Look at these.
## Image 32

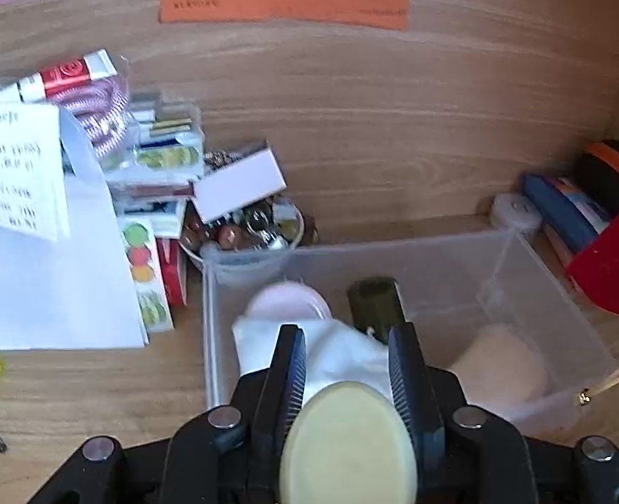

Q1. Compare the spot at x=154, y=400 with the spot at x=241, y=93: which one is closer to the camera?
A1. spot at x=154, y=400

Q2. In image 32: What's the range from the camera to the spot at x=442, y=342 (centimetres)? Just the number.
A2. 33.2

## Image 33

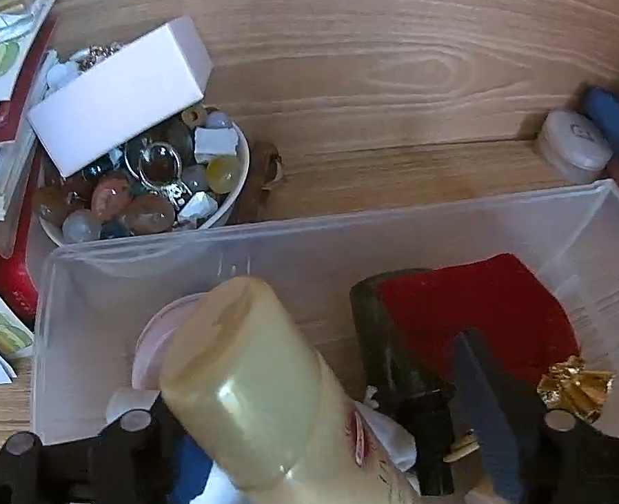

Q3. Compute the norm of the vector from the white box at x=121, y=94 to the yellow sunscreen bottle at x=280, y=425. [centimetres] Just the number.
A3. 13.1

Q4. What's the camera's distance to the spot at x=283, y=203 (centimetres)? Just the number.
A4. 25.3

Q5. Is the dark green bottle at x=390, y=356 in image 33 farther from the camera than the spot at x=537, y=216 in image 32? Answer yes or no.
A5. No

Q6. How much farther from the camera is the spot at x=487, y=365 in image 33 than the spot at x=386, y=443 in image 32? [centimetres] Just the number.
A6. 2.4

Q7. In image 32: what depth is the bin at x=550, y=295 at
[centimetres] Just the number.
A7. 28.7

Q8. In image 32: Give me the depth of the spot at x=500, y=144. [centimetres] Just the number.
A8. 42.9

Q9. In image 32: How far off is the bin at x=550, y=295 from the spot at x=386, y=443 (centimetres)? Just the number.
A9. 27.5

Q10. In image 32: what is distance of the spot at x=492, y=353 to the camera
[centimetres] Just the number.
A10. 25.0

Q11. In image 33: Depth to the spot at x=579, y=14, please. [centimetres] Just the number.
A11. 22.4

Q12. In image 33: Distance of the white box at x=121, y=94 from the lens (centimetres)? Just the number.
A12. 14.2

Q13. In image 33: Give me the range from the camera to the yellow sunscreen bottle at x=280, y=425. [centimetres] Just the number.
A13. 7.5

